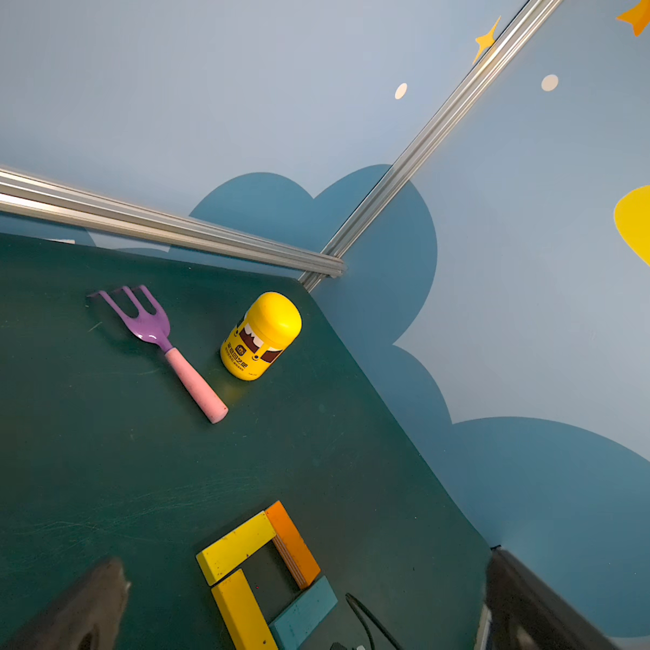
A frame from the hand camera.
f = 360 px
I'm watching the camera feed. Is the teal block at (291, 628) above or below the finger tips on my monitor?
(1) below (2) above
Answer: (1) below
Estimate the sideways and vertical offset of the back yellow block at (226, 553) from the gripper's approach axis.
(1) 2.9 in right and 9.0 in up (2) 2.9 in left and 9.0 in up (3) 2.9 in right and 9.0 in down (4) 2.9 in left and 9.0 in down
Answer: (4) 2.9 in left and 9.0 in down
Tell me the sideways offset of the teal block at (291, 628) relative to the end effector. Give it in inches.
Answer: 0.5 in left
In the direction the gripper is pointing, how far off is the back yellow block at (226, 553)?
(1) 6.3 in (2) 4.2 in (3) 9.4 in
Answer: (1) 6.3 in
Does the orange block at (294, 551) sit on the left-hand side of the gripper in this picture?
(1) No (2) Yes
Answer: (2) Yes
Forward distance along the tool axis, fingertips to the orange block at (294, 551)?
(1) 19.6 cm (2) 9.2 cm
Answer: (1) 19.6 cm
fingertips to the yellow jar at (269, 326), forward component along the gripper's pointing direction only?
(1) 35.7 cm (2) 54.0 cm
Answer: (1) 35.7 cm
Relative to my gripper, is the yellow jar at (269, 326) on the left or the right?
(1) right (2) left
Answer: (2) left
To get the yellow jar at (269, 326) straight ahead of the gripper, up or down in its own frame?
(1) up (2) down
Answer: (2) down
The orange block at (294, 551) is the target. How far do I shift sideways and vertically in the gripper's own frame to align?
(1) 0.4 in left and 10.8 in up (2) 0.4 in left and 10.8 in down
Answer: (2) 0.4 in left and 10.8 in down
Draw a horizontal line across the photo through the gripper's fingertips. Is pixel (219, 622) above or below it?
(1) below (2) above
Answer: (1) below
